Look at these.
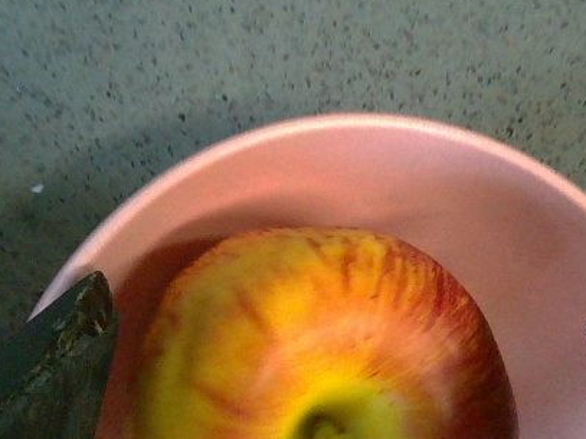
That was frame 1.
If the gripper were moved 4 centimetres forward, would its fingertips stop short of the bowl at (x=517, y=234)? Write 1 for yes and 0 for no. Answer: 0
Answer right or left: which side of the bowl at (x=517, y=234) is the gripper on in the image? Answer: left
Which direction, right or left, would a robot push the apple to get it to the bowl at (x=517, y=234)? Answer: right
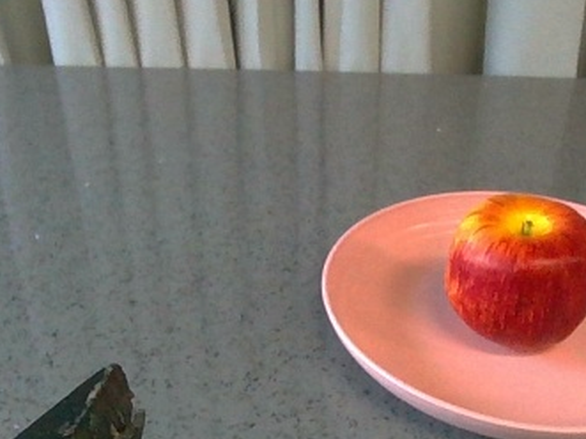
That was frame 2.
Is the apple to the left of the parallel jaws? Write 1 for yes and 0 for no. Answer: 0
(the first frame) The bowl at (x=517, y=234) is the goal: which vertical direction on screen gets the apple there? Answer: up
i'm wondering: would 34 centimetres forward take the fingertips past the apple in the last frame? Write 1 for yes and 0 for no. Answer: 1
